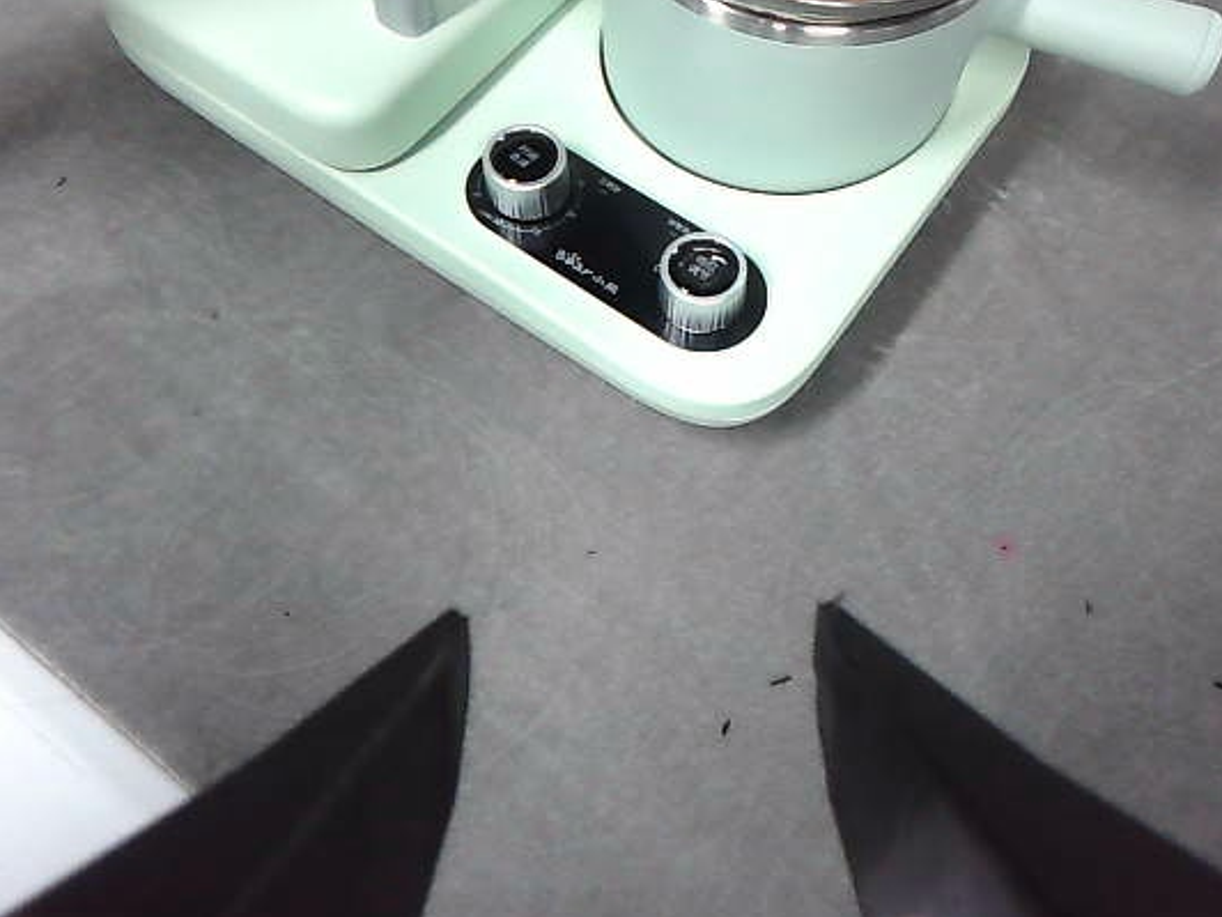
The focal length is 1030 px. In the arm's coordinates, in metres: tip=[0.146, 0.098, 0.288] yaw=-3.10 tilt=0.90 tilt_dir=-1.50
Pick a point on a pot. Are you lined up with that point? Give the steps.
Pot: at (766, 88)
Spot straight below the gripper: (665, 878)
Error right in the image ~ 0.038 m
Error up in the image ~ 0.244 m
Image right, in the arm's axes = (cos(yaw), sin(yaw)) = (cos(-3.10), sin(-3.10)) = (-0.999, -0.042)
Image up, in the arm's axes = (-sin(yaw), cos(yaw)) = (0.042, -0.999)
Move = error right * image right + error up * image up = 0.038 * (-0.999, -0.042) + 0.244 * (0.042, -0.999) = (-0.028, -0.245) m
New position = tip + move = (0.146, 0.098) + (-0.028, -0.245) = (0.118, -0.147) m
Length of the move = sqrt((-0.028)**2 + (-0.245)**2) = 0.247 m
Lined up (within 0.02 m)? 0.247 >= 0.02, so no
